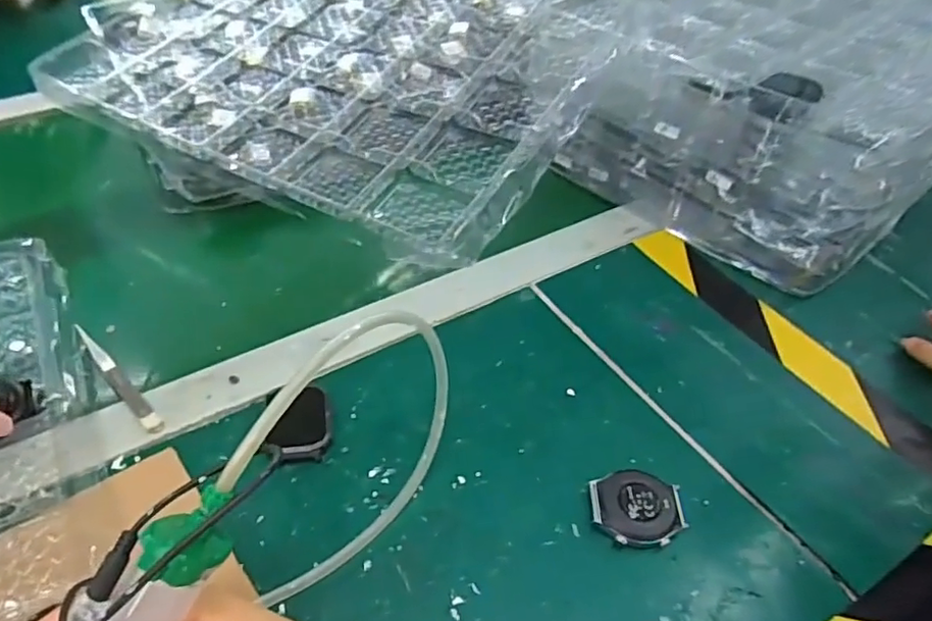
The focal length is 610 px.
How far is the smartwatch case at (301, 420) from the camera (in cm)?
38.0
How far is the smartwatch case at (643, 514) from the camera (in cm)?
34.8
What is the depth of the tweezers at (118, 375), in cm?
40.0
